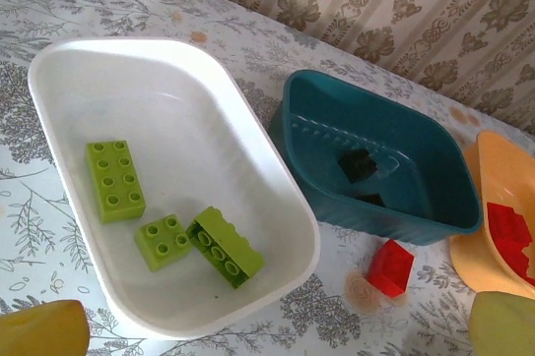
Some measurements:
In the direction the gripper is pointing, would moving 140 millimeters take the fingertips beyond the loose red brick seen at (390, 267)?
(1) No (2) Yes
(1)

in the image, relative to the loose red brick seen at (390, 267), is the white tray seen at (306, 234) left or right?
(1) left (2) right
(1)

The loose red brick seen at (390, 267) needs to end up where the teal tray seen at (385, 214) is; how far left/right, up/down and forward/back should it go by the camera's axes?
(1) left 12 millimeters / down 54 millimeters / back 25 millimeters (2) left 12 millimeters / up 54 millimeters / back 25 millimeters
(2)

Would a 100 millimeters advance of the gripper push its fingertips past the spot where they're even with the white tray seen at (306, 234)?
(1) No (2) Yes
(1)

